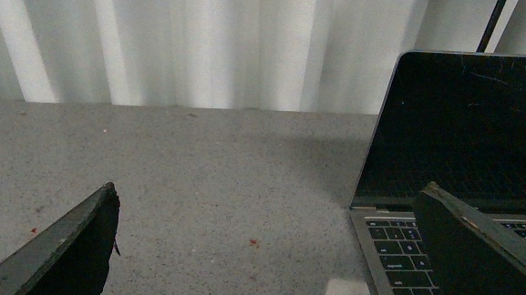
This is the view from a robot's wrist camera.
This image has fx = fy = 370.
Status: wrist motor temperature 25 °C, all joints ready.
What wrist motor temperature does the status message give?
25 °C
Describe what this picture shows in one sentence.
A gripper's two dark fingers reach over a worn grey surface, with an open laptop on the right and a whitish curtain hanging behind.
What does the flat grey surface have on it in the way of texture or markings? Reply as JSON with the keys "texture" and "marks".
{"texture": "speckled", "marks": "a few small reddish spots"}
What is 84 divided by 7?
12
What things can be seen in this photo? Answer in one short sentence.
An open laptop, a speckled grey surface, a pale curtain and two dark gripper fingers can be seen.
Looking at the gripper, is the laptop at [439, 170] off to its left or its right? Use a full sentence.
Aligning the TCP with the laptop at [439, 170] requires a shift to the right.
